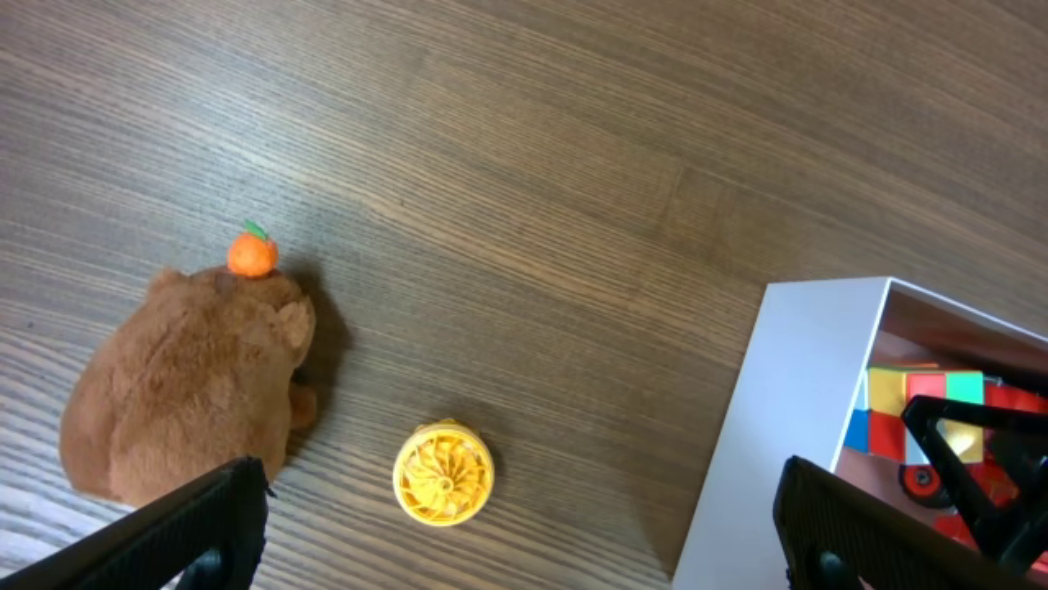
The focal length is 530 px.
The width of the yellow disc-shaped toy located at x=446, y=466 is 51 millimeters.
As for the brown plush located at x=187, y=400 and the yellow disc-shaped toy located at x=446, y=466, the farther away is the yellow disc-shaped toy.
